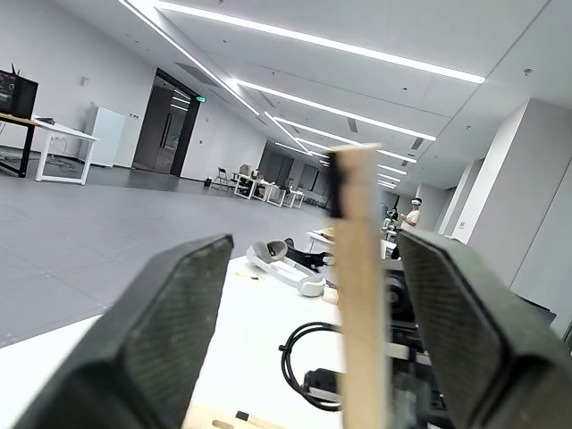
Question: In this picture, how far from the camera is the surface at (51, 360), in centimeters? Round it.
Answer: 39 cm from the camera.

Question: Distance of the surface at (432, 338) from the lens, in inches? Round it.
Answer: Roughly 3 in.

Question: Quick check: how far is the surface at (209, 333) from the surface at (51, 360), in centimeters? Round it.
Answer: ~48 cm

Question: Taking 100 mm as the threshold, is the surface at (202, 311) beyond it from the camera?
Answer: no

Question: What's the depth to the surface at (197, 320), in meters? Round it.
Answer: Approximately 0.07 m.

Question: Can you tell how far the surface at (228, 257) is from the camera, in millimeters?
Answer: I'd say 96 mm.

